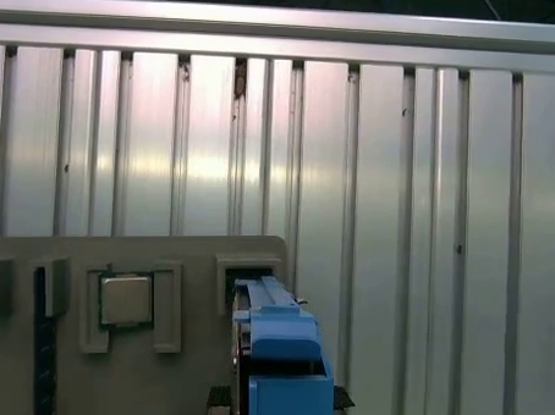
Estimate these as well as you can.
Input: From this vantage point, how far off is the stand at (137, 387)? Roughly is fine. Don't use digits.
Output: Thirty-one centimetres.
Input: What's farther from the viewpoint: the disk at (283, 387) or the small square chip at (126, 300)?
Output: The small square chip.
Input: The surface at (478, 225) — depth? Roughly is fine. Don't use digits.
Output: Thirty-five centimetres.
